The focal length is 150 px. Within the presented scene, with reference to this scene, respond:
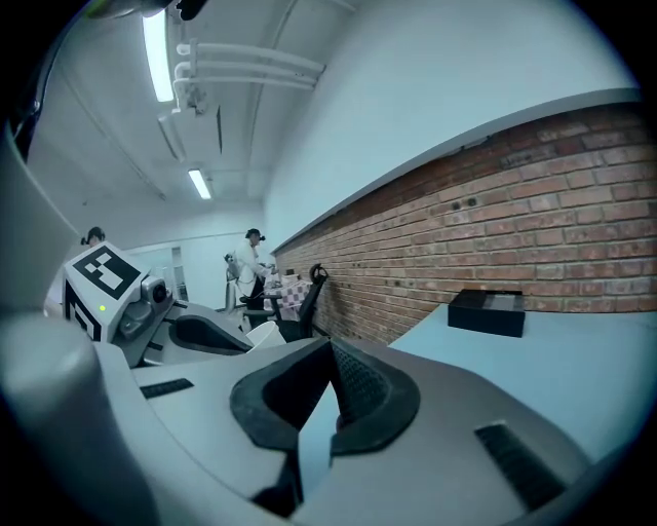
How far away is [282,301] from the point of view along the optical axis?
1.820 meters

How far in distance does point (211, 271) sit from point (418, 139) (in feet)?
15.756

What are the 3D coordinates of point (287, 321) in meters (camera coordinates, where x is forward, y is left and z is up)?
(1.601, 0.463, -0.644)

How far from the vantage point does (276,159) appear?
94.31 inches

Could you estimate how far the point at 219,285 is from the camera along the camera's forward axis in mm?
3687

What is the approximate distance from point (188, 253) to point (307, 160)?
4.152 meters

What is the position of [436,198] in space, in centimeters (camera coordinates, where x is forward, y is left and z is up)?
(60.8, -49.0, 29.1)

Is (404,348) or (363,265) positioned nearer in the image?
(404,348)

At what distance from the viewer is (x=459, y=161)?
0.476 meters

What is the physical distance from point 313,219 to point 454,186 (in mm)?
1160

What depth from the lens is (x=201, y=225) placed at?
3500 mm

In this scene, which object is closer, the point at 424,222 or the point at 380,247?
the point at 424,222

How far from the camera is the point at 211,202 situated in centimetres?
362.7

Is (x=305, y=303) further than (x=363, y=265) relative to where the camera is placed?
Yes

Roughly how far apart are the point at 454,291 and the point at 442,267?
0.122 metres

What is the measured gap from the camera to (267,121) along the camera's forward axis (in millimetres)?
1729

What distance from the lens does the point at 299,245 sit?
235.5 cm
